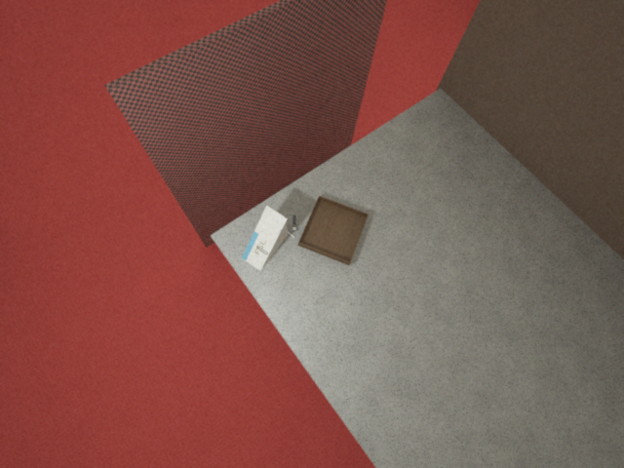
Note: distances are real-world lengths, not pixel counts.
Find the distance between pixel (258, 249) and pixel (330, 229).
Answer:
0.204 metres
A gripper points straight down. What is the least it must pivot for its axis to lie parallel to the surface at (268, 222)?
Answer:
47°
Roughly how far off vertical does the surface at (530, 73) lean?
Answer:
0°
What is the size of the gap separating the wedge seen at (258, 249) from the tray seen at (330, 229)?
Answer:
0.037 metres
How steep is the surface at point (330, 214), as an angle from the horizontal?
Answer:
0°
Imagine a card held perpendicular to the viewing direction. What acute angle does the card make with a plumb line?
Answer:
68°
